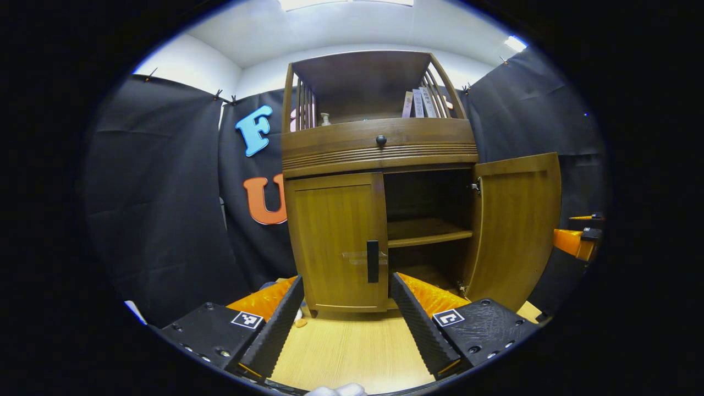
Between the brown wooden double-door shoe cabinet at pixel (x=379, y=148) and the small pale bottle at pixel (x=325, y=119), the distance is 18.1 inches.
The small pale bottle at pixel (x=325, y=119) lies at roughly 28.6 inches from the camera.
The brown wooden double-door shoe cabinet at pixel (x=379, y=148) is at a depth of 16.3 inches.
